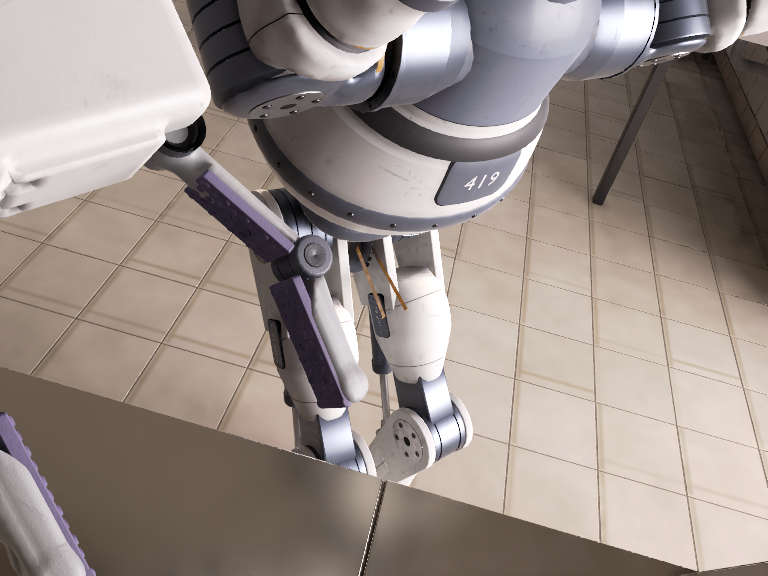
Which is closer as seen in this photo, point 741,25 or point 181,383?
point 741,25

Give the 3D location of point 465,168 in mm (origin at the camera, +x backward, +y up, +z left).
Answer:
(-661, 111, -76)

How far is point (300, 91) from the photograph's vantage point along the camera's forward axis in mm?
486

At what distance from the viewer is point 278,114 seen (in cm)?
52.9

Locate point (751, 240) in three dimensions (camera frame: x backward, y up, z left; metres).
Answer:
(-2.403, 0.161, -1.246)

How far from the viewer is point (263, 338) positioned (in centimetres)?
164.5

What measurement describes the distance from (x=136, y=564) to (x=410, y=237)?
71.9 cm

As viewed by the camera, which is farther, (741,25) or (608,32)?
(741,25)

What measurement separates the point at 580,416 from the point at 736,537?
1.297 ft

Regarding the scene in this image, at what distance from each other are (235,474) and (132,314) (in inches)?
53.00

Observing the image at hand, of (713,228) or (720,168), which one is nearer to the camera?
(713,228)

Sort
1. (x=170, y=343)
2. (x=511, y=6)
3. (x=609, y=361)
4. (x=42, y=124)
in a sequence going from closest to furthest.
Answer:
(x=42, y=124), (x=511, y=6), (x=170, y=343), (x=609, y=361)

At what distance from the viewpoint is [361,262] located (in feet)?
2.953

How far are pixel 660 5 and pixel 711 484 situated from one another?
1227 millimetres

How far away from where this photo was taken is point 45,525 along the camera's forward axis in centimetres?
17.1

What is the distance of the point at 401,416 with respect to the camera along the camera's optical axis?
101.6cm

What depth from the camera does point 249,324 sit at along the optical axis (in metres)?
1.669

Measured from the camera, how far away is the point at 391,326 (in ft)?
3.135

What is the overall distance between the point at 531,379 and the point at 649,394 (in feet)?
1.001

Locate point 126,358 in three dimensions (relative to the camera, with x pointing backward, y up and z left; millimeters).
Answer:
(-1525, -152, 554)

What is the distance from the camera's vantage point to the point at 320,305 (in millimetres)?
239

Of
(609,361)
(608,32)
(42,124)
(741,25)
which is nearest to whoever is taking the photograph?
(42,124)

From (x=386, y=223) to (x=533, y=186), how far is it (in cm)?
178.7
